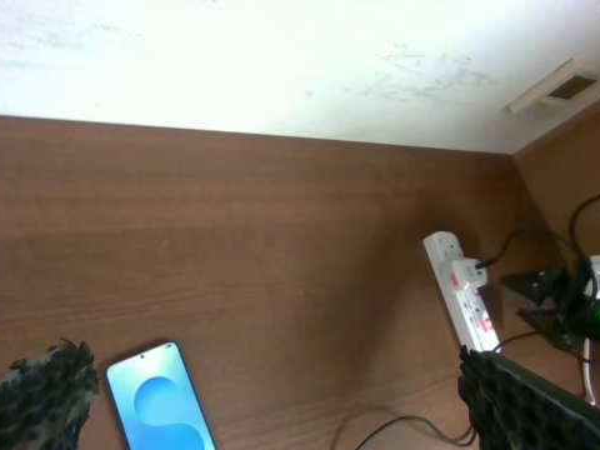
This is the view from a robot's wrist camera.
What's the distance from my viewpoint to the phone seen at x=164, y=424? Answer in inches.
15.5
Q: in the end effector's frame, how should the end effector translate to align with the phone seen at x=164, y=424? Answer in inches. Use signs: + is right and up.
-4.6, -10.8
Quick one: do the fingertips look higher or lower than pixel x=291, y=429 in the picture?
higher
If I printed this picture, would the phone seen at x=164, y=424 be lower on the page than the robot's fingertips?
yes
